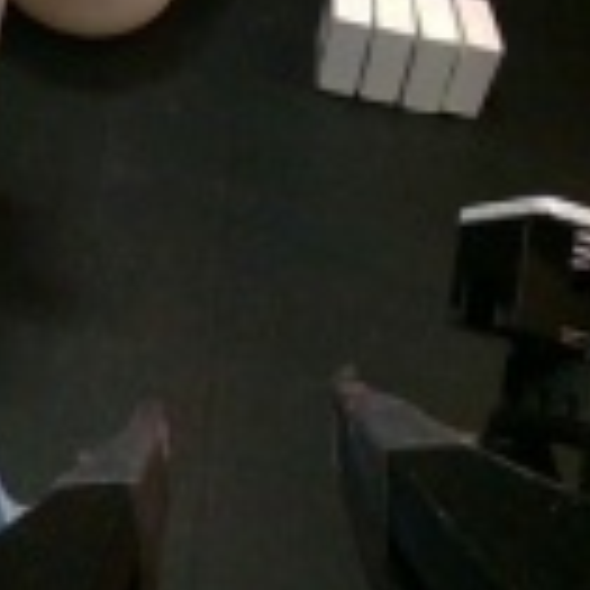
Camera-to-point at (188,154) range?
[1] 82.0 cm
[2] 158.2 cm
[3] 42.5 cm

3

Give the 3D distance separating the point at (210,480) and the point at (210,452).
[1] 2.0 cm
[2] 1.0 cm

2

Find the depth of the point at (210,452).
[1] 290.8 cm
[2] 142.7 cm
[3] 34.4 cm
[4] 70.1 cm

3

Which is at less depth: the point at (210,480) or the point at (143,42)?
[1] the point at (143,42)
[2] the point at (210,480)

2

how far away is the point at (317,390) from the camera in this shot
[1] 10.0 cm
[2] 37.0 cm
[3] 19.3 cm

2

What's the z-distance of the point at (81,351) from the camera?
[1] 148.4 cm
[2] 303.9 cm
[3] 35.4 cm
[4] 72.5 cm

3

